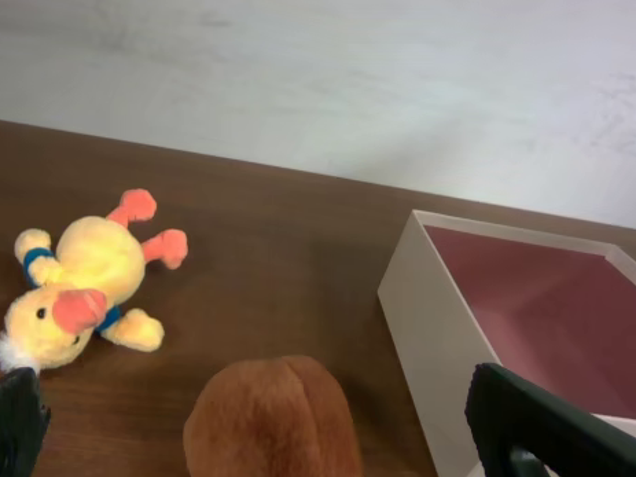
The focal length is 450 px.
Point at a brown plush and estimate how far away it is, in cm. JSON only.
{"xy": [269, 428], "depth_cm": 18.8}
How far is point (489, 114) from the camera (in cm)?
60.1
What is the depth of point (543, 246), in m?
0.38
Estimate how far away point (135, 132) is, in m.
0.60
